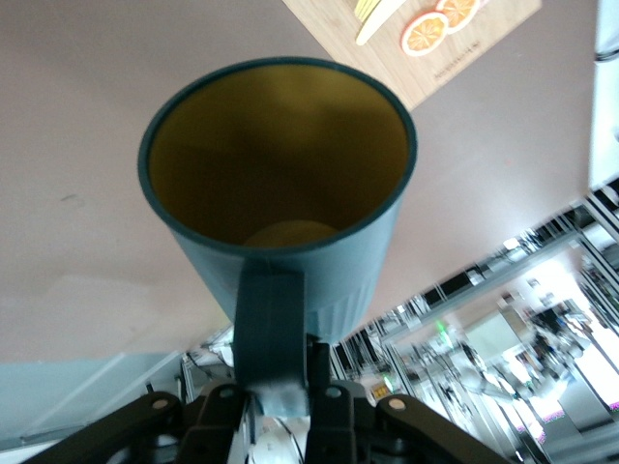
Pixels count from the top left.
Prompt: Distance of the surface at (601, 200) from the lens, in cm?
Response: about 122.6 centimeters

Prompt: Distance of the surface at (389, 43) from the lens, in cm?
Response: about 44.8 centimeters

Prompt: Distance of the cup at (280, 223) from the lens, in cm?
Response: about 19.6 centimeters

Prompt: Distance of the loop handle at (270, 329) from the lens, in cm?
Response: about 9.4 centimeters

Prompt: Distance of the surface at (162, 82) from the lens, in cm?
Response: about 40.2 centimeters

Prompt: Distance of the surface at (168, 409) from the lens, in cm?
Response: about 10.8 centimeters

